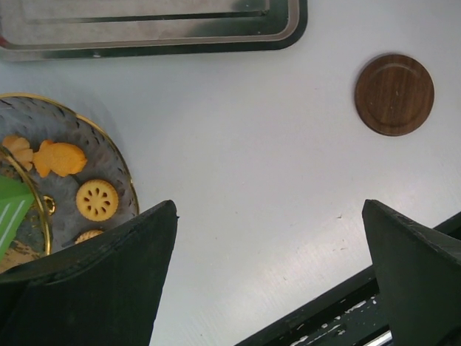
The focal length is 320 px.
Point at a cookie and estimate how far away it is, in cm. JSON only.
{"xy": [96, 196], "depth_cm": 34.4}
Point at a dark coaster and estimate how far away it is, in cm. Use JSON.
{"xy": [394, 91], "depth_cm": 35.2}
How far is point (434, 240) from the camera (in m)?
0.094
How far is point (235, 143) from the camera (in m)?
0.356
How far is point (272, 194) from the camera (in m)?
0.361
